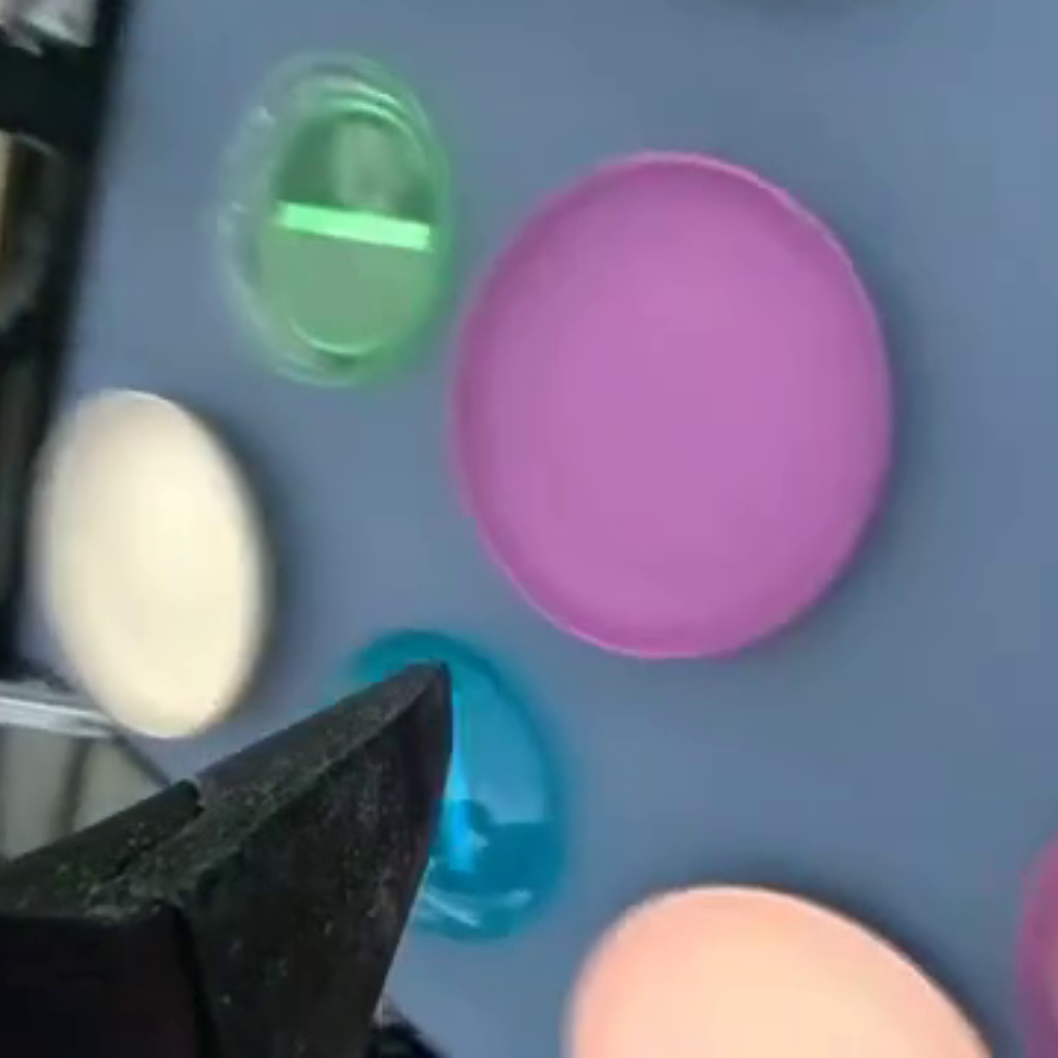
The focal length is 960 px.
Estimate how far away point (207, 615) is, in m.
0.55
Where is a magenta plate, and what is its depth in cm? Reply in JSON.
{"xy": [674, 386], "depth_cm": 38.6}
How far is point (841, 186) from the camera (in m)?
0.35
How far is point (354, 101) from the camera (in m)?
0.46
